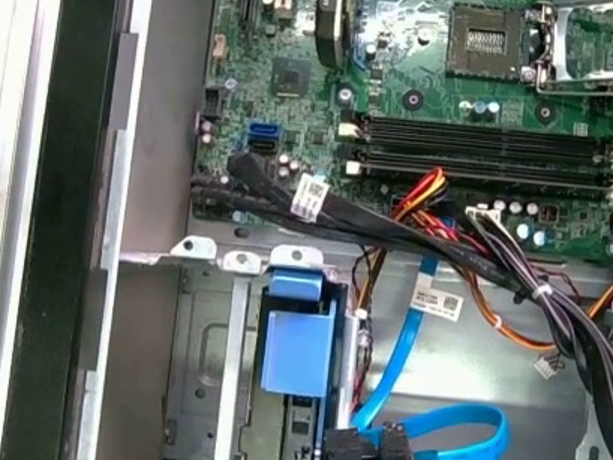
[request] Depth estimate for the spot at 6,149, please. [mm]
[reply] About 370 millimeters.
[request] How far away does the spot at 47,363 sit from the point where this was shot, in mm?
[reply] Approximately 183 millimeters.
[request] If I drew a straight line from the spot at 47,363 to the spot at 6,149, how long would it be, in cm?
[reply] Straight line: 23.3 centimeters.
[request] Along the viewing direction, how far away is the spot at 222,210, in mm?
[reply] That's 335 millimeters.
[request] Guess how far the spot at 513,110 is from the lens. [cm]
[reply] 33.0 centimeters, roughly.
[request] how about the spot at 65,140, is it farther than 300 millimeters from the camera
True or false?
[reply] false
